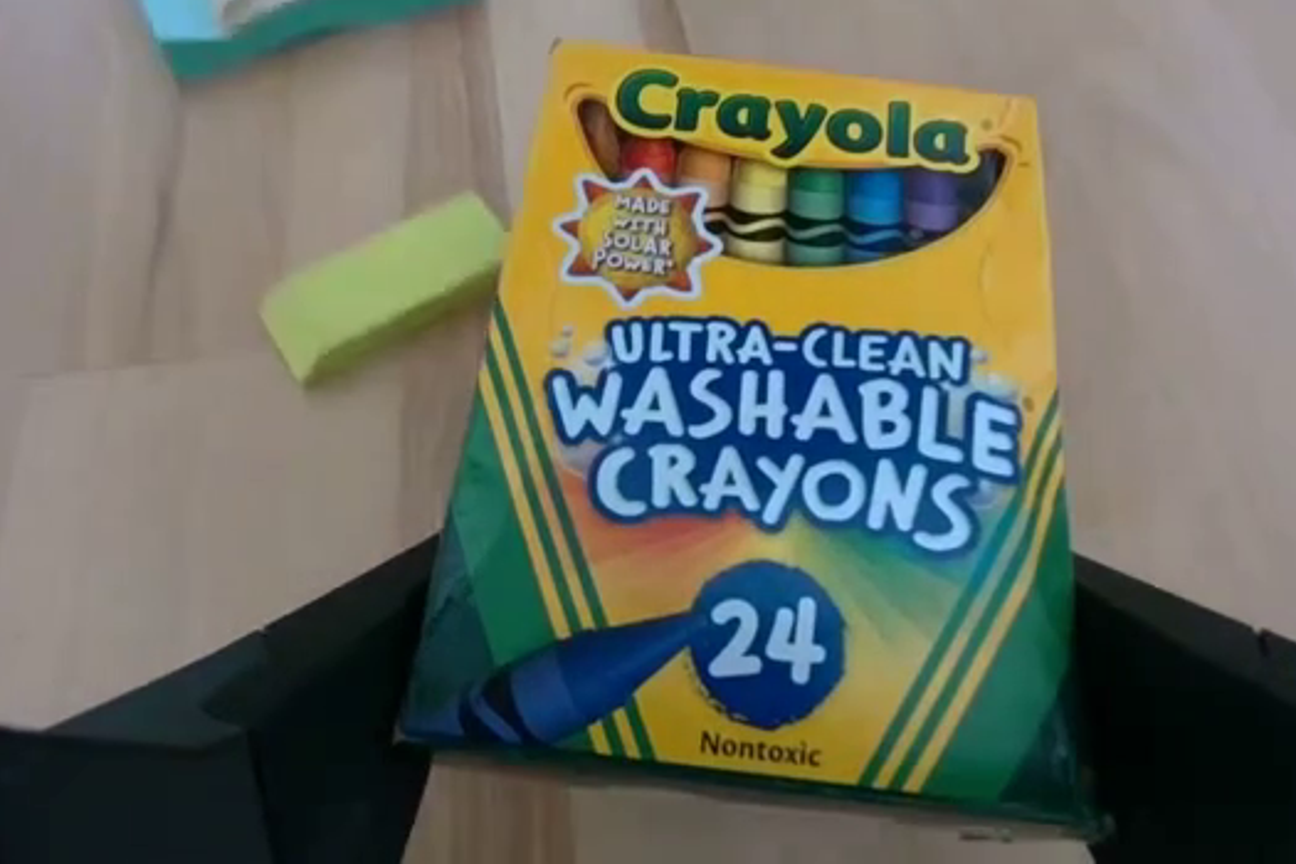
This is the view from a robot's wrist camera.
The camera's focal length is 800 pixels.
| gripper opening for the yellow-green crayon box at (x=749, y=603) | 6.7 centimetres |
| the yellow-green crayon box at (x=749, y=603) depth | 8.2 centimetres |
